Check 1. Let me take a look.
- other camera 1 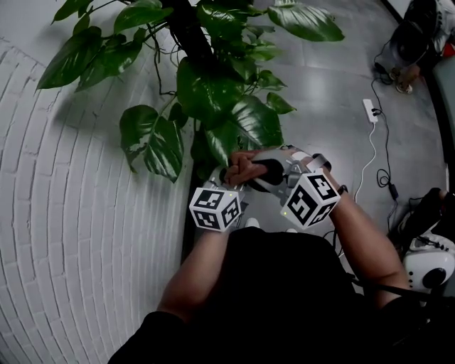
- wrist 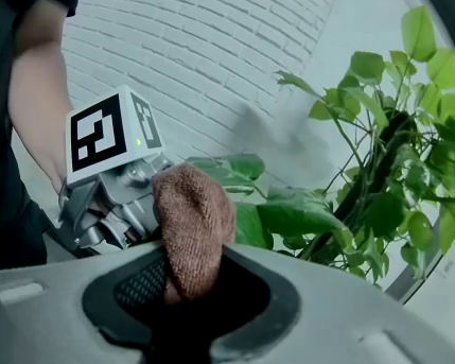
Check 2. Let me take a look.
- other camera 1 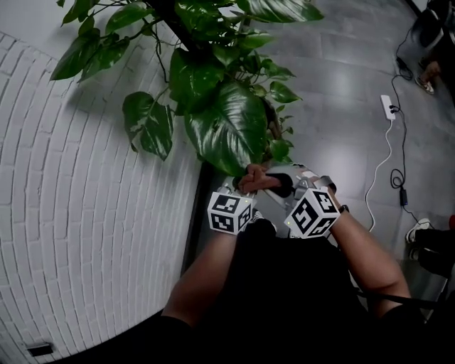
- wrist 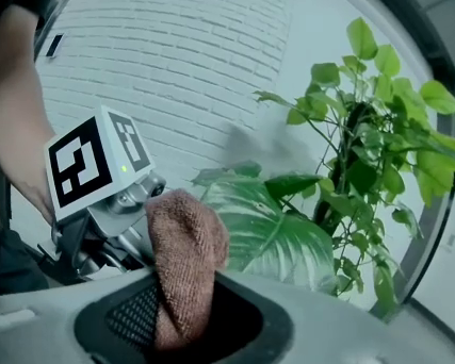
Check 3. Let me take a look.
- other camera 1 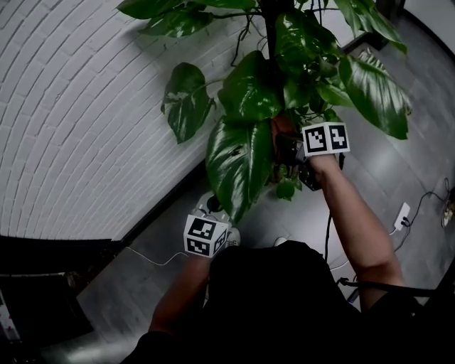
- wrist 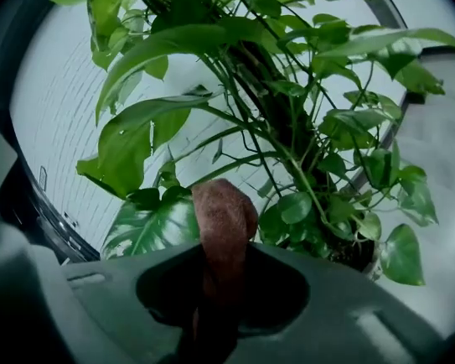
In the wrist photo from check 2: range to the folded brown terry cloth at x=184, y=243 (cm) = 8.3
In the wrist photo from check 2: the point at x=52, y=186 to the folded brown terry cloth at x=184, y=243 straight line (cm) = 10.5
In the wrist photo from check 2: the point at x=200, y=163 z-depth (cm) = 68.4
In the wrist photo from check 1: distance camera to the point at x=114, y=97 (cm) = 9.1
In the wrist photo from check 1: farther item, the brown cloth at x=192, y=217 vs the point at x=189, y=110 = point at x=189, y=110
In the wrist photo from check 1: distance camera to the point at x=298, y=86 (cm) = 33.8
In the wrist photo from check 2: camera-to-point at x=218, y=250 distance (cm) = 9.6
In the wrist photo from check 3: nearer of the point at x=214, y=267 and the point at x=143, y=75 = point at x=214, y=267
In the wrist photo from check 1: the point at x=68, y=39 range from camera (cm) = 32.8
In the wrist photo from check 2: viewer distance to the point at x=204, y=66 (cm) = 62.1
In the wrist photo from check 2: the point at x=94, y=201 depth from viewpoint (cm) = 7.7
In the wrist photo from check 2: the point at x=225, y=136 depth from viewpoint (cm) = 68.9
